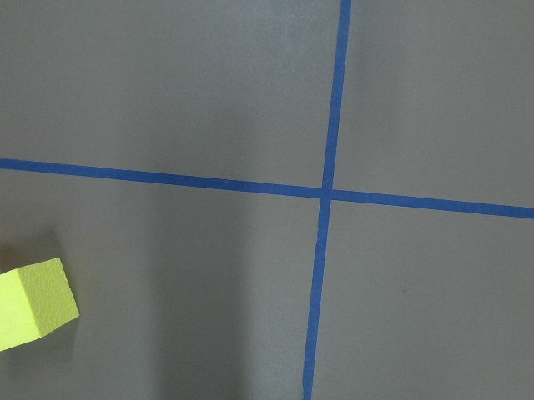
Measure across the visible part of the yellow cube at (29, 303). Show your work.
True span ≈ 5.9 cm
Edge pixels: (18, 268), (41, 336)
Apparent span = √((41 - 18)² + (336 - 268)²) = 72 px
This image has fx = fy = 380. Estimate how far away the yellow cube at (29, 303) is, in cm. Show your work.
Depth = focal length × true span / apparent span = 380 × 5.9 / 72 = 31.1 cm
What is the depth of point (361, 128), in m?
0.361
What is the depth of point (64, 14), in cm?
37.0
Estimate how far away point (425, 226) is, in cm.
36.1
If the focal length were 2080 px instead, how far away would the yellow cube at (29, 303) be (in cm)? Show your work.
Depth = focal length × true span / apparent span = 2080 × 5.9 / 72 = 170.4 cm
